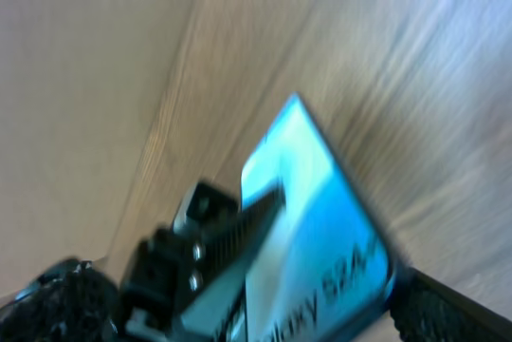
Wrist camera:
What's the approach-axis offset to the phone from the fingertips (inches)?
-> 0.3 in
left or right of the jaws: the phone
1) left
2) right
-> 2)
